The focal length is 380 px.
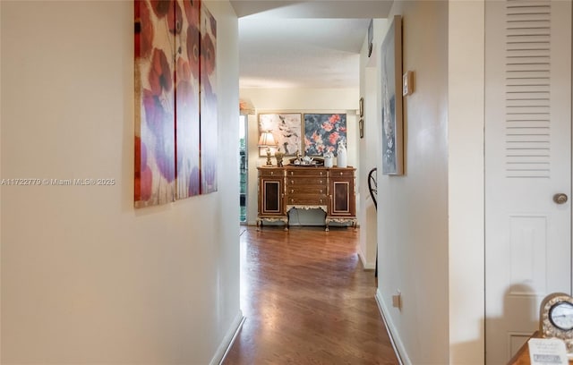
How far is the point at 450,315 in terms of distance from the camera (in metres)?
1.43

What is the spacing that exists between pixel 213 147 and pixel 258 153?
539cm

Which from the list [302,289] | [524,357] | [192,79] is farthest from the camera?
[302,289]

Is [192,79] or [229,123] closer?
[192,79]

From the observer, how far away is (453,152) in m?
1.40

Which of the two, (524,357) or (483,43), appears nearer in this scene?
(524,357)

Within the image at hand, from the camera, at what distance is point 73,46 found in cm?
91

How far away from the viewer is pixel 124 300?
44.4 inches

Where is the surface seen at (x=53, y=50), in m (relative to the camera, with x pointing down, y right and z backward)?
(-0.30, -0.53, -0.85)

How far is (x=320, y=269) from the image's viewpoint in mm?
4250

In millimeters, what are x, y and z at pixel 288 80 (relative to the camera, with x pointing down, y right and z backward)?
(-1807, 39, -6672)

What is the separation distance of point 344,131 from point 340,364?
563 centimetres

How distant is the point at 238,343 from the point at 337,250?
9.85 feet

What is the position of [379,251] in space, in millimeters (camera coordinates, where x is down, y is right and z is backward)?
(596, 797, -3254)

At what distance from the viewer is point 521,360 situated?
45.2 inches

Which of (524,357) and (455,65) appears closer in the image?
(524,357)

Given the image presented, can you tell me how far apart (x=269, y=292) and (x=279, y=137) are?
4367 millimetres

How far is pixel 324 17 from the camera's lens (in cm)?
294

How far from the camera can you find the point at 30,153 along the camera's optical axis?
0.81m

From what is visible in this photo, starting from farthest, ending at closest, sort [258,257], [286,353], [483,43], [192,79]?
[258,257], [286,353], [192,79], [483,43]

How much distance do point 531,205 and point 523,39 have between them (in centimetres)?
62

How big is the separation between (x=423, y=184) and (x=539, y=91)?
58 centimetres

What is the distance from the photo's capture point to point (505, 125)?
1.41m
